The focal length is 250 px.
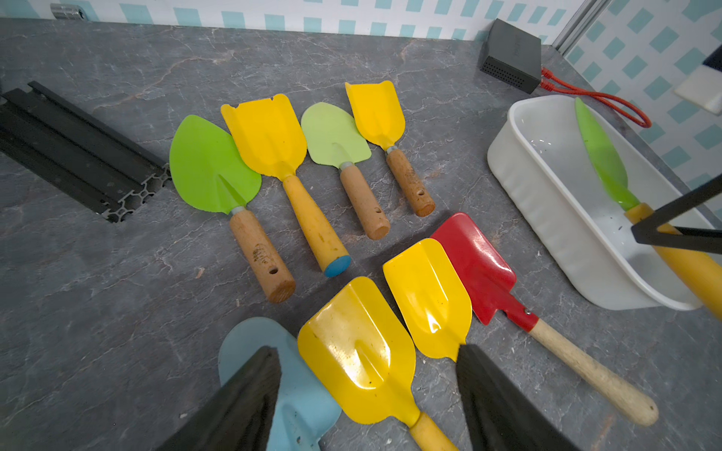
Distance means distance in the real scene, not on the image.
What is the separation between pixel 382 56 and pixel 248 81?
216 mm

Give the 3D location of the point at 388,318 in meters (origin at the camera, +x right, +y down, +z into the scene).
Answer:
(0.019, 0.077, 0.204)

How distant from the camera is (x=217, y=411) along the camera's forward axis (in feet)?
0.21

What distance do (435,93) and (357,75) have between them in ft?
0.41

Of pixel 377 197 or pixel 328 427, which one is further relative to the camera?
pixel 377 197

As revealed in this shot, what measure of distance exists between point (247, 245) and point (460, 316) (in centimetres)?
19.3

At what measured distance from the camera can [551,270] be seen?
284 mm

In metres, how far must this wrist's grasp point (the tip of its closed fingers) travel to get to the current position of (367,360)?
0.12

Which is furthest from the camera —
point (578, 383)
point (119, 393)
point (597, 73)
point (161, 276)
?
point (597, 73)

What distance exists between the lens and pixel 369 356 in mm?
198

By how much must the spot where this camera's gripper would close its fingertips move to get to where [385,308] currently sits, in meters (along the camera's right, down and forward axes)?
(0.017, 0.019, 0.110)

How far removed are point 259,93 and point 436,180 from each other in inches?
9.49

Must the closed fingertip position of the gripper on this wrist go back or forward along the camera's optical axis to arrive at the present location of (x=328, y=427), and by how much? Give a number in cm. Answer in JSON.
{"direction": "forward", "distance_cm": 7.9}

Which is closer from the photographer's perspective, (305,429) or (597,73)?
(305,429)

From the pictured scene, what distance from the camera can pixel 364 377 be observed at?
0.19 m

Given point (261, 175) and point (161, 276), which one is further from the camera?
point (261, 175)

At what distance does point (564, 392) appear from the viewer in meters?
0.22

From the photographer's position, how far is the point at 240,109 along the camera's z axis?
0.27 metres

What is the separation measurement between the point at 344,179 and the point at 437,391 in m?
0.19

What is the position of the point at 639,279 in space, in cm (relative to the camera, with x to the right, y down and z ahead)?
(24.5, 5.2, 22.5)

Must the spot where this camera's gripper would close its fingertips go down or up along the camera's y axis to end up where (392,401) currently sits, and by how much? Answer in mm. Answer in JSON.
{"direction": "down", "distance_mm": 78}

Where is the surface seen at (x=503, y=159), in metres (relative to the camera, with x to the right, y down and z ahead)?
(0.172, -0.067, 0.313)

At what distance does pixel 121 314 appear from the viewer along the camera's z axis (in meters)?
0.18

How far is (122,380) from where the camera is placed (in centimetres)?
16.7

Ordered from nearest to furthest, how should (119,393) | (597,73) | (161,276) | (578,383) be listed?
(119,393) < (161,276) < (578,383) < (597,73)

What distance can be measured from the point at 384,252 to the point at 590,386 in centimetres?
22.0

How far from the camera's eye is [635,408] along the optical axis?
0.628 feet
